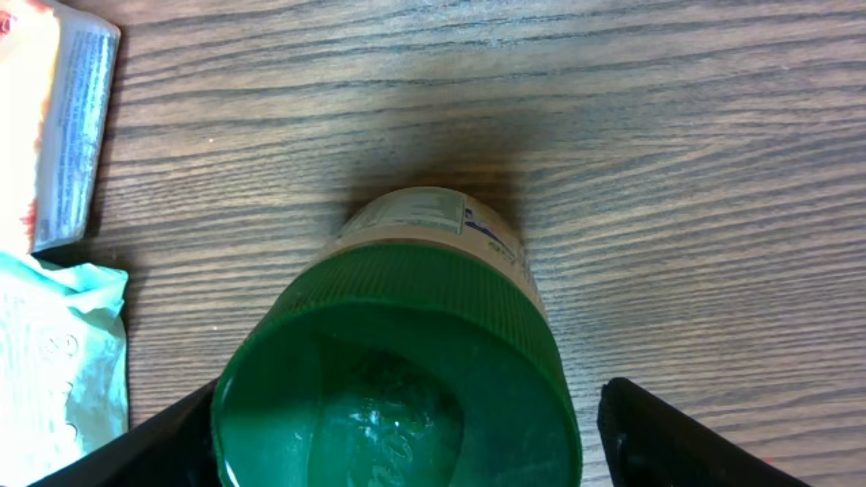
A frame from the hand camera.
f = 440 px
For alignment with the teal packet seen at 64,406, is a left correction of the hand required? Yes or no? yes
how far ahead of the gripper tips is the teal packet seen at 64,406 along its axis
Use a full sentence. In the gripper's forward direction, the gap from the tips to the teal packet seen at 64,406 measures 4.5 centimetres.
